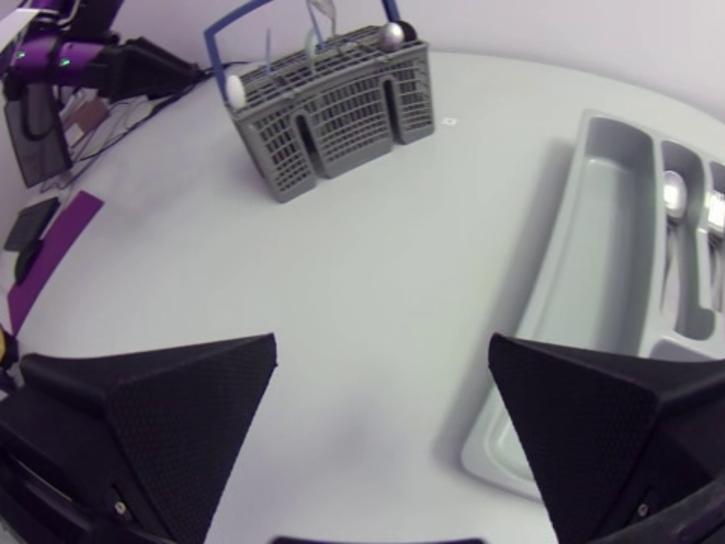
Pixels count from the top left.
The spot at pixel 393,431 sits 21.6 cm from the camera.
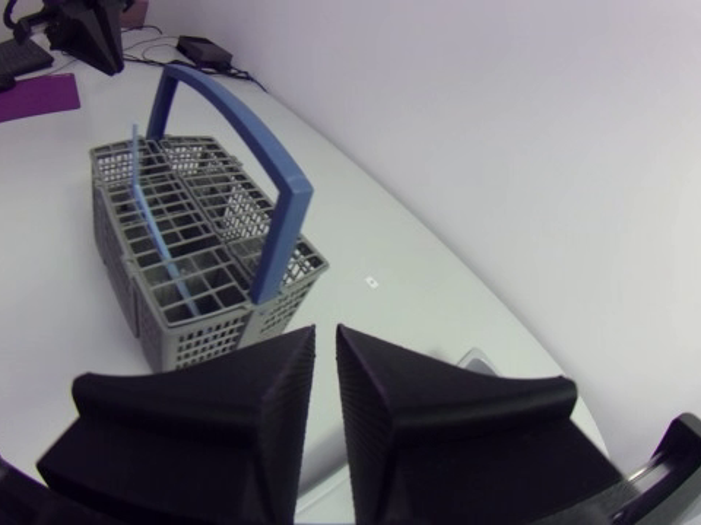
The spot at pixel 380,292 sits 47.6 cm from the camera.
